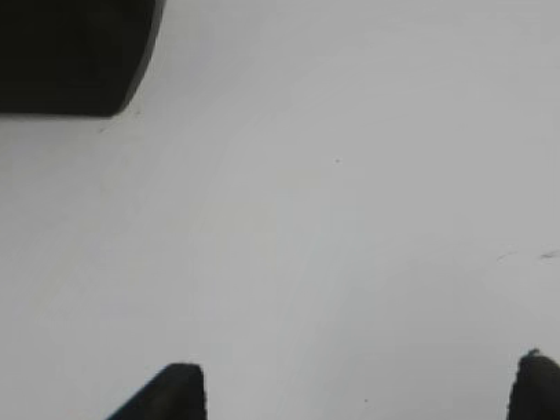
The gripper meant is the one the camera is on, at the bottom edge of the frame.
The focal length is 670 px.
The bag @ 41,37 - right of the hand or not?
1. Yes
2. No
2
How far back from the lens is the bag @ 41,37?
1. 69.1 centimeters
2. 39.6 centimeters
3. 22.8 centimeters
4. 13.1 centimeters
2
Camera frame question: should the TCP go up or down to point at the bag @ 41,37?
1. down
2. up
2
